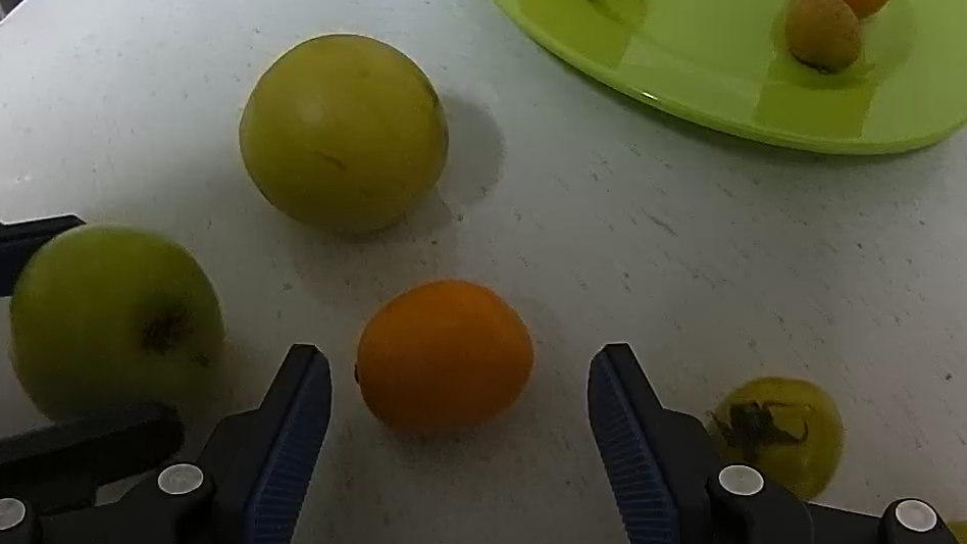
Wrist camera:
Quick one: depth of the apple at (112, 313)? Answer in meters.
About 0.104 m
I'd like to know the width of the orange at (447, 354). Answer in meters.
About 0.035 m
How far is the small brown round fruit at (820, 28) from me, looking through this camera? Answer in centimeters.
About 17.9 cm
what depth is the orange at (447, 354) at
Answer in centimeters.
About 11.6 cm
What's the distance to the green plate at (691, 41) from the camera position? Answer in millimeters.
About 202 mm
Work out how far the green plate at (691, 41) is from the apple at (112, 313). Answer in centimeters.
About 19.0 cm
